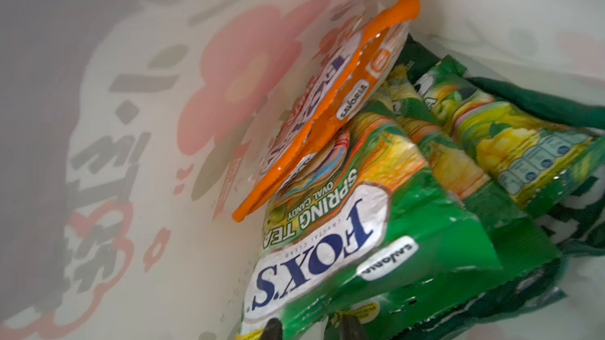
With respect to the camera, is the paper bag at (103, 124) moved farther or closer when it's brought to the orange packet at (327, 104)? farther
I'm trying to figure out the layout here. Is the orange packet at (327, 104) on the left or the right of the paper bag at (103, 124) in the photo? right
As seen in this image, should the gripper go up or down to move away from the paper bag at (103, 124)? down
